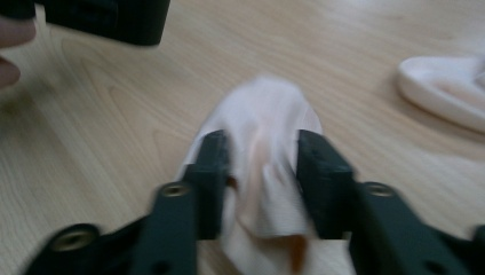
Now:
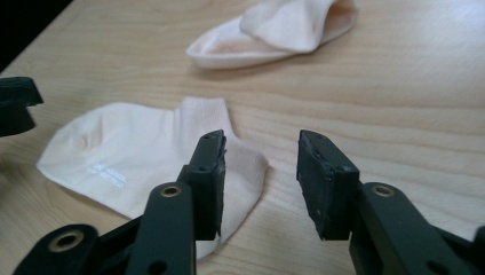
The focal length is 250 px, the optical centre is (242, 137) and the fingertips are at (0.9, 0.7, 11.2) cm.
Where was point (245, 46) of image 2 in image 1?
[477, 102]
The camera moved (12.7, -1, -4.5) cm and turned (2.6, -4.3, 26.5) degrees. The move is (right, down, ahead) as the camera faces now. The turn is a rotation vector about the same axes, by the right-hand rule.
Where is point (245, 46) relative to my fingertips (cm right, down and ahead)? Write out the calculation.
In image 1: (477, 102)
Lens distortion: small
With the camera's turn undone = (477, 102) rotated by (-2.6, 4.3, -26.5) degrees = (469, 0)
Disparity in x = 469 - 245 = 224 px
Pixels from centre = 469 - 242 = 227 px
Depth = (focal length * move right - pixels from centre * move ahead) / disparity = (250 * 12.7 - 227 * (-4.5)) / 224 = (3175 - (-1021.5)) / 224 = 4196.5 / 224 = 18.7 cm
Right of the camera = (x - centre x) * depth / focal length = (245 - 242) * 18.7 / 250 = 0.2 cm
Down from the camera = (y - centre y) * depth / focal length = (46 - 137) * 18.7 / 250 = -6.8 cm
Offset = (right, down, depth) - fingertips = (0.2, -6.8, 18.7) - (0.9, 0.7, 11.2) = (-0.7, -7.5, 7.5) cm
Between the fingers? no
